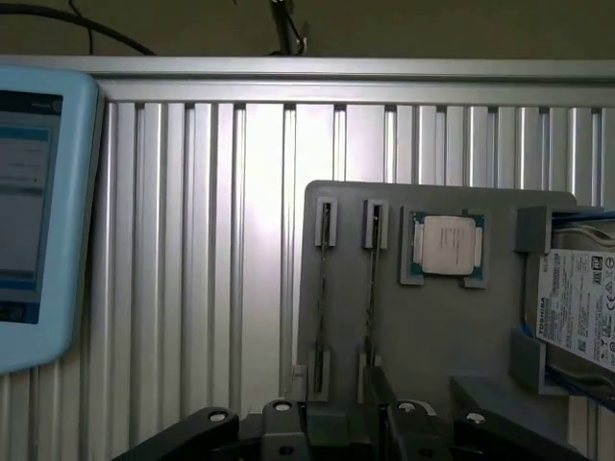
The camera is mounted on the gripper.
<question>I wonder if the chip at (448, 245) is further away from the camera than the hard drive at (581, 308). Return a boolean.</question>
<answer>True</answer>
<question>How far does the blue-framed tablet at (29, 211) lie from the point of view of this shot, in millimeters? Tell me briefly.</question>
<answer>The blue-framed tablet at (29, 211) lies at roughly 268 mm from the camera.</answer>
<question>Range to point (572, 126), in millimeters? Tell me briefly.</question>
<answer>The depth of point (572, 126) is 294 mm.</answer>
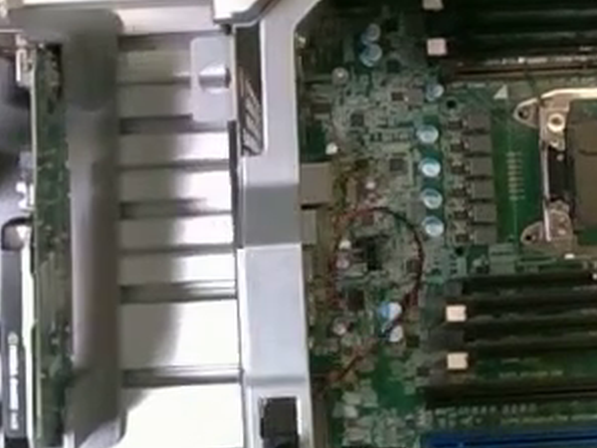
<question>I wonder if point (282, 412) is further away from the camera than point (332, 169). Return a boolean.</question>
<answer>False</answer>
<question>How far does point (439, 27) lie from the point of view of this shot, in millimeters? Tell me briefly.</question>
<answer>Point (439, 27) lies at roughly 347 mm from the camera.</answer>
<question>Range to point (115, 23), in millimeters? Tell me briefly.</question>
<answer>The depth of point (115, 23) is 378 mm.</answer>
